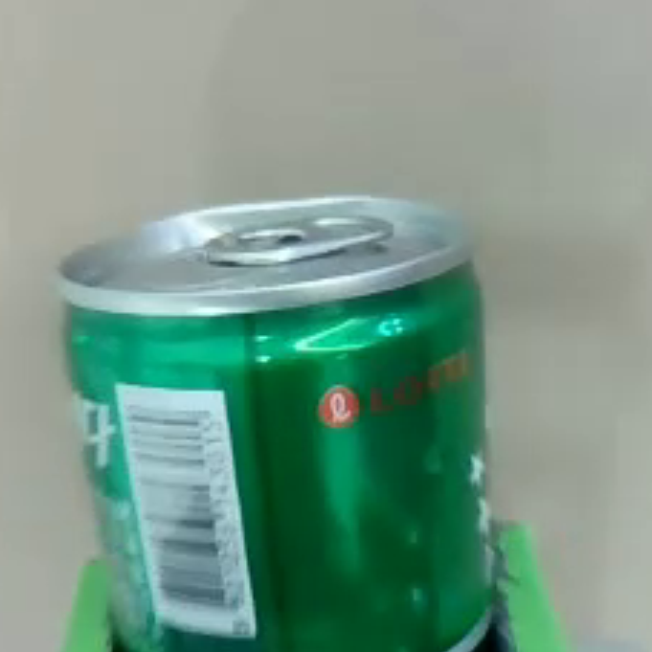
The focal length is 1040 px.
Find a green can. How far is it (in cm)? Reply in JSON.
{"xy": [277, 360], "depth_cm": 11.7}
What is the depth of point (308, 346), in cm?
11.7
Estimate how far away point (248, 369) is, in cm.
11.7
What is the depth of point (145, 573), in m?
0.129
